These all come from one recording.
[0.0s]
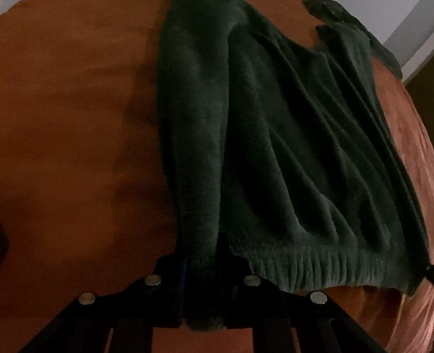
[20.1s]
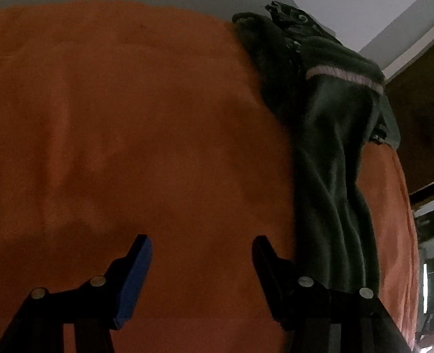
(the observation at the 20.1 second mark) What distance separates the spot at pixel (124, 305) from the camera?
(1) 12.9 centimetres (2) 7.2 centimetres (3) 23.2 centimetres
2
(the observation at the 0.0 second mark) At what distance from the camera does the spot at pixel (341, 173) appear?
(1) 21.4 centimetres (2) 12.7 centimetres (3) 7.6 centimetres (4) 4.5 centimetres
1
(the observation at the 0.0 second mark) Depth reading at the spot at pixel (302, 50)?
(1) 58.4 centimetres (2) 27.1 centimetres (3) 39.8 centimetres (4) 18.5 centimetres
2
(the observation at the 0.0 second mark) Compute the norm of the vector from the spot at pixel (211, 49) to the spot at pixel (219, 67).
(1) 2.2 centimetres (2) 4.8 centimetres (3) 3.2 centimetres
1
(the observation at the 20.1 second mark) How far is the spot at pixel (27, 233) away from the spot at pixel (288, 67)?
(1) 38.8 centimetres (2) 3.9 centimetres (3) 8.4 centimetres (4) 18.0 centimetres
1
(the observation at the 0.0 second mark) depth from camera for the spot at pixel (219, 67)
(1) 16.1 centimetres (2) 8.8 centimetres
1
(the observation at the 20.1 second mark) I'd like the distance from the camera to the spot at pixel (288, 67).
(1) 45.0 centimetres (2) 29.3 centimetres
2
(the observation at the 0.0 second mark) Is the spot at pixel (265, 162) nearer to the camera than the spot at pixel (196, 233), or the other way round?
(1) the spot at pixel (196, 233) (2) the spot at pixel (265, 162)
1
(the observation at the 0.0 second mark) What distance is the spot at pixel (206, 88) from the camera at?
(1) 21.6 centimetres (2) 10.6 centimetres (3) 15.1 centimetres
3
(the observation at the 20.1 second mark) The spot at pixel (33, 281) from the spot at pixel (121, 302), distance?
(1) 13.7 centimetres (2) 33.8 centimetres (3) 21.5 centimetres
1
